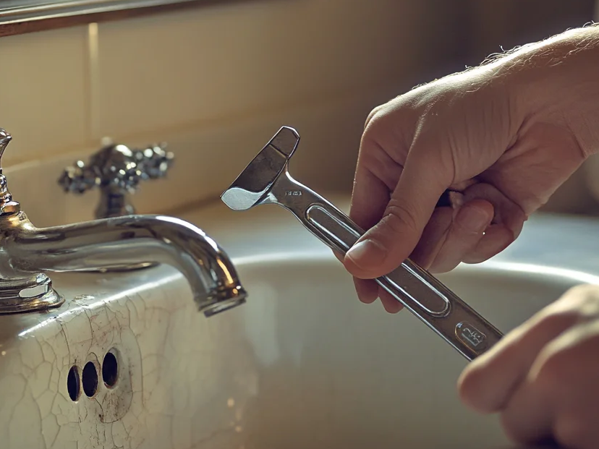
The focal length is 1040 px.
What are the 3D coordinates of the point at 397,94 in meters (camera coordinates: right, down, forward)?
(0.11, -0.15, 1.17)

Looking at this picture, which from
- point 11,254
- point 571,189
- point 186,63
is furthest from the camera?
point 571,189

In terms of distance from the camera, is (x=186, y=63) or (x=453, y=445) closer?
(x=453, y=445)

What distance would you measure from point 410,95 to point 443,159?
0.17ft

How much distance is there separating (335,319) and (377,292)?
125 mm

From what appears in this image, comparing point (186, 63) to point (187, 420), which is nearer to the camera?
point (187, 420)

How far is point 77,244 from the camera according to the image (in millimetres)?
576

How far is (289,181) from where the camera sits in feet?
2.00

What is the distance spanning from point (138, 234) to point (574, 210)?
2.34ft

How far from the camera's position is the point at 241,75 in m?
0.94

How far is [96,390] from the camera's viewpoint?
2.08ft

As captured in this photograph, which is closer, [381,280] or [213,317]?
[381,280]

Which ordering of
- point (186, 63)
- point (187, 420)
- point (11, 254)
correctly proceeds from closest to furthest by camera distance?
point (11, 254), point (187, 420), point (186, 63)

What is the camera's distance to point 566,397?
416 millimetres

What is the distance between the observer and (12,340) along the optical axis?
1.88 ft

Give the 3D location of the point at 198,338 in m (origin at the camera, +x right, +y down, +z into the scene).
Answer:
(-0.07, 0.08, 0.71)

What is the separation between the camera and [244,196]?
60 cm

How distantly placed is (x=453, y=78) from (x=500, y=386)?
28 cm

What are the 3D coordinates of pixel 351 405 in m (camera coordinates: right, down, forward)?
(0.04, 0.13, 0.75)

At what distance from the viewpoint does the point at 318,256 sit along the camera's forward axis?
2.50 feet

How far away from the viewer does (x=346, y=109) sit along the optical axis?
3.55 feet

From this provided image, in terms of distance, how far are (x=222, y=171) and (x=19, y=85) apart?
247 mm

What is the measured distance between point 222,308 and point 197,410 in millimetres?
194
